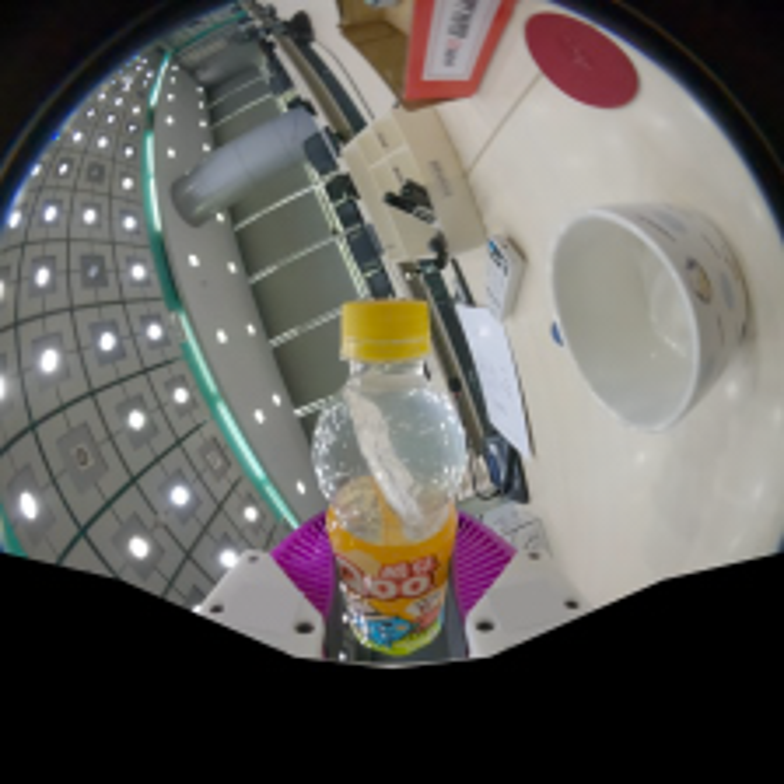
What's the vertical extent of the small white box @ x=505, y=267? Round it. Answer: 1 inch
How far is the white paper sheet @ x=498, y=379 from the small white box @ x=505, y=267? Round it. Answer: 12 inches
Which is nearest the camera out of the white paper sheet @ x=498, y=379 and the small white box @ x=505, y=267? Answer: The small white box
